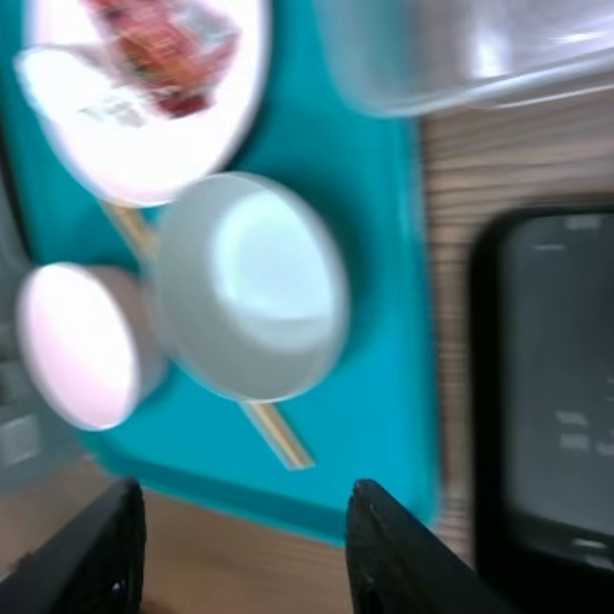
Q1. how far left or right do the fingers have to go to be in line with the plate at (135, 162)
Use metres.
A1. left 0.070

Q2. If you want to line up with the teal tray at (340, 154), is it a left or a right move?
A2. right

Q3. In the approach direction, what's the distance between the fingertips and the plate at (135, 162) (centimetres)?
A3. 28.6

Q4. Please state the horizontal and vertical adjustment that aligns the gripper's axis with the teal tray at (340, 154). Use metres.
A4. right 0.048, up 0.024

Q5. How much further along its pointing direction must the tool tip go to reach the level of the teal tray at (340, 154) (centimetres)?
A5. 21.7

